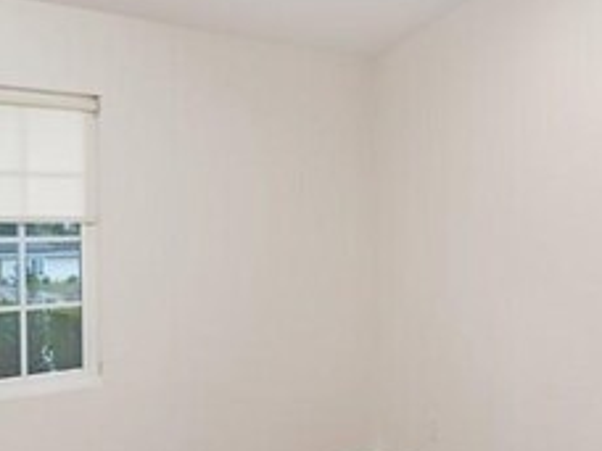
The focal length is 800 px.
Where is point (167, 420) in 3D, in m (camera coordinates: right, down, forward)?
(-0.65, 0.97, 3.98)

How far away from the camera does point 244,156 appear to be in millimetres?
4308

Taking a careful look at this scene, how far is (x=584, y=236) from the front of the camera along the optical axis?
3.68 m

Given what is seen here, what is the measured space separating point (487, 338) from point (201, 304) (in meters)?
1.51

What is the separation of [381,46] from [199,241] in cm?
164

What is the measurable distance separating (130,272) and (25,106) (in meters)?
0.90

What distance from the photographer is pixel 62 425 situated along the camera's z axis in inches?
143

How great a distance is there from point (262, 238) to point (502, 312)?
4.42ft

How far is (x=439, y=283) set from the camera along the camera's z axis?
4.48 metres

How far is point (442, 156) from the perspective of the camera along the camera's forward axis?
4.44 m

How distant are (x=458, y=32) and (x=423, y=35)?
270mm

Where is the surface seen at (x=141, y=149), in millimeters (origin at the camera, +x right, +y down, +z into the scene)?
(-773, -373, 3929)

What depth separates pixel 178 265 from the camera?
4047mm

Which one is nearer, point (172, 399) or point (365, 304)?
point (172, 399)

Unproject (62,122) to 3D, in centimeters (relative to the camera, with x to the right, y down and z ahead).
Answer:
(-110, -48, 375)

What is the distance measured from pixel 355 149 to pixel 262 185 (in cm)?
74

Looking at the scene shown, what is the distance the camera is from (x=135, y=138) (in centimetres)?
391

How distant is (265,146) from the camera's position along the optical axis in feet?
14.4

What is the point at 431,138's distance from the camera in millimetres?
4508
